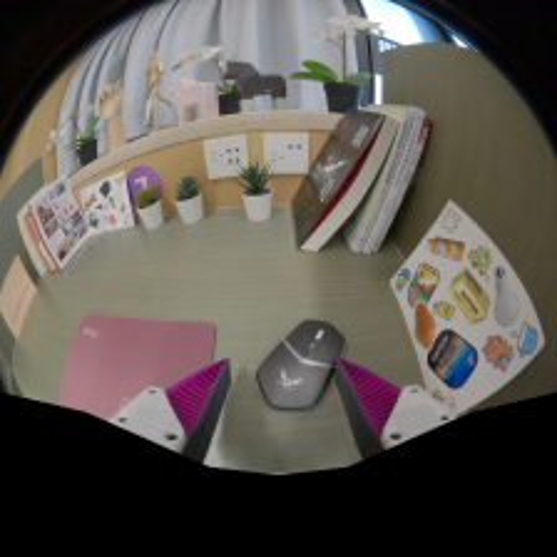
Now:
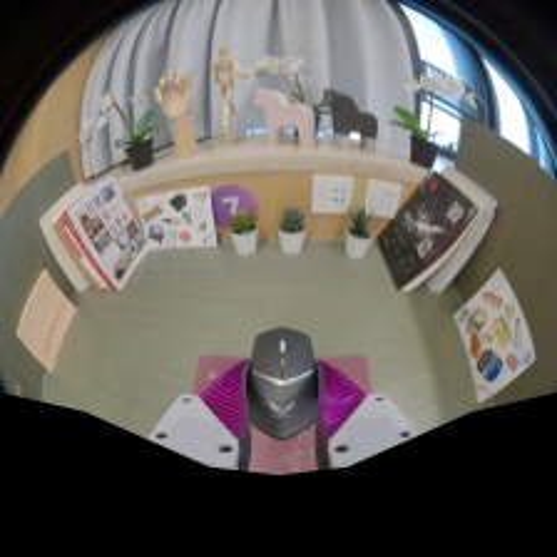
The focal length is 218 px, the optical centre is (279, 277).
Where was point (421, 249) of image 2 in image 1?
[323, 193]
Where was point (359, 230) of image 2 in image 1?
[257, 189]
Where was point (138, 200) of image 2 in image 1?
[80, 192]
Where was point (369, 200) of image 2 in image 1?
[268, 156]
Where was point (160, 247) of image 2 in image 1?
[96, 232]
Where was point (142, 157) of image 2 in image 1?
[88, 156]
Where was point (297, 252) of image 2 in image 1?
[196, 221]
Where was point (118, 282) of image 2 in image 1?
[60, 262]
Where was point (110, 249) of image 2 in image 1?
[57, 234]
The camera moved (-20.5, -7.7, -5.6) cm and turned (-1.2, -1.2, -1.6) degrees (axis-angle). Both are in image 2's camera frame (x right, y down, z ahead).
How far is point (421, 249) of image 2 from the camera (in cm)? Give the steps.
Match in image 1: (323, 193)
Lens distortion: too large to triangulate
Depth by eye ≈ 36.3 cm
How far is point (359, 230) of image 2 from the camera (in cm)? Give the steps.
Match in image 1: (257, 189)
Lens distortion: too large to triangulate
Depth by eye ≈ 44.8 cm
